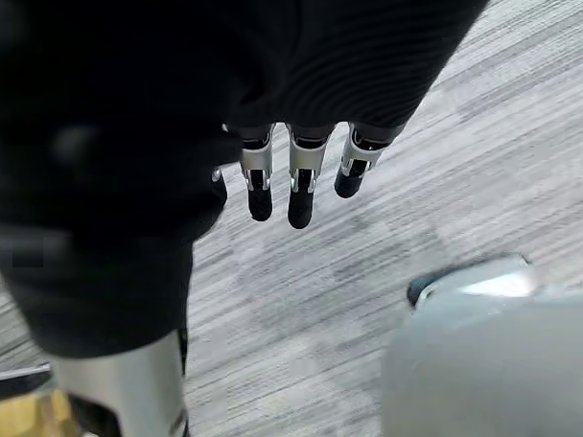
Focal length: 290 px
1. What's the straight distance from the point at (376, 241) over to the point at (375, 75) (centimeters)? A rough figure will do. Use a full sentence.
Going straight from the point at (376, 241) to the point at (375, 75) covers 50 cm.
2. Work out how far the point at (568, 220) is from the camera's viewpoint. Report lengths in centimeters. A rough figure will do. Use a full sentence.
The distance from the camera to the point at (568, 220) is 48 cm.
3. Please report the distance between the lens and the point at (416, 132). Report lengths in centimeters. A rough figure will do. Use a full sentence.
From where the picture was taken, the point at (416, 132) is about 57 cm away.
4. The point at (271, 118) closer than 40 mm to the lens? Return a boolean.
False
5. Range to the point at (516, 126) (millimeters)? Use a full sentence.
In this image, the depth of the point at (516, 126) is roughly 526 mm.
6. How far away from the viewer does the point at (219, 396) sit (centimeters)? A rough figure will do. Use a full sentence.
From the lens, the point at (219, 396) is about 55 cm away.
